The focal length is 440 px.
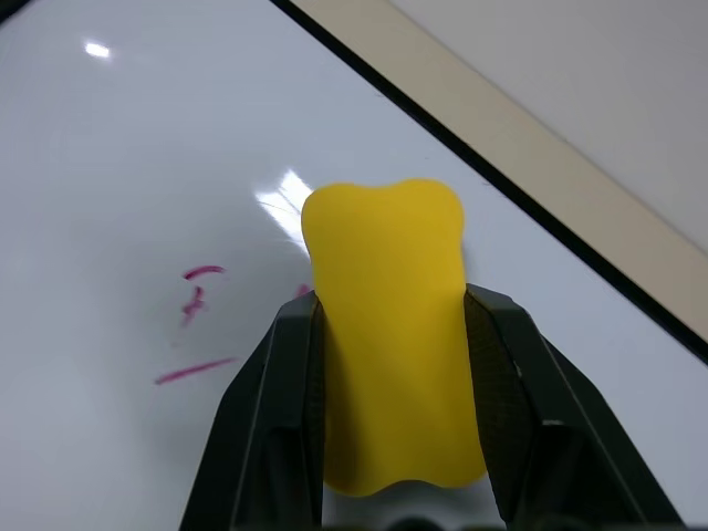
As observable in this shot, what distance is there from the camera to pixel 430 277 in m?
0.094

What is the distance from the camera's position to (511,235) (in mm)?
121

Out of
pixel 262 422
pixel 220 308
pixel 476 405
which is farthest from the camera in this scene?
pixel 220 308

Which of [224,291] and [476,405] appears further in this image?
[224,291]

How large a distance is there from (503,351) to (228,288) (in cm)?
7.9

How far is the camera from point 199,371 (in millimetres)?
116

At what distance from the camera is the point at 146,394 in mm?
114

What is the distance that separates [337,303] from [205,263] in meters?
0.051

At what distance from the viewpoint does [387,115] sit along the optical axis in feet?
0.431

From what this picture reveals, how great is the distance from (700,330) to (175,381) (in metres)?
0.145

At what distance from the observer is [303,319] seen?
81 mm

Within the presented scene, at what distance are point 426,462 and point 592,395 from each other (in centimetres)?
3.5

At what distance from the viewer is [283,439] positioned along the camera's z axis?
0.062 metres

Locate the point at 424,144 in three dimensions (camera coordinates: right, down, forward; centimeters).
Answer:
(2.2, -3.6, 12.9)

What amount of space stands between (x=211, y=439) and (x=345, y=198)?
2.27 inches

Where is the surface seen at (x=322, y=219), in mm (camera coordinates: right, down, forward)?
(-6, -10, 97)

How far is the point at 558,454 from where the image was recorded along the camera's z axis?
62 millimetres

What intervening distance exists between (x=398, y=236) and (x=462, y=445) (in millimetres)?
45

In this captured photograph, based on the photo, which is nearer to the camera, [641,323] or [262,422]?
[262,422]

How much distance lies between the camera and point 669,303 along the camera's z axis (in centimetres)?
12.0

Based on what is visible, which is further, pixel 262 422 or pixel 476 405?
pixel 476 405

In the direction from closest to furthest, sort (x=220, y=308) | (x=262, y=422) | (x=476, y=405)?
(x=262, y=422), (x=476, y=405), (x=220, y=308)

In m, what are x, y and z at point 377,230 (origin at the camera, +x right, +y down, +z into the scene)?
(0.006, -0.008, 0.096)
